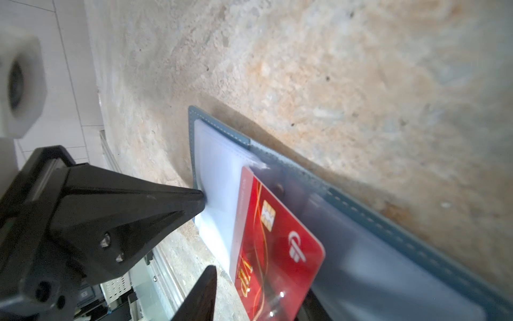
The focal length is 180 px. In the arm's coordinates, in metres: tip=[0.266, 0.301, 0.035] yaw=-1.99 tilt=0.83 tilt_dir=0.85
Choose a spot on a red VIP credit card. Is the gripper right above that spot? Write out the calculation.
Red VIP credit card: pixel (282, 253)
Spot straight below the gripper: (252, 271)
Offset right in the image ≈ 0.021 m
Offset up in the image ≈ 0.024 m
Image right, in the arm's axes = (cos(yaw), sin(yaw)) = (cos(-1.99), sin(-1.99)) = (-0.407, -0.913)
Image up, in the arm's axes = (-sin(yaw), cos(yaw)) = (0.913, -0.407)
Move = offset right × image right + offset up × image up = 0.021 × (-0.407, -0.913) + 0.024 × (0.913, -0.407) = (0.013, -0.029) m
New position = tip + move = (0.266, 0.301) + (0.013, -0.029) = (0.279, 0.272) m
Length of the move = √(0.013² + (-0.029)²) = 0.032 m
Lined up (within 0.02 m)? 0.032 ≥ 0.02, so no
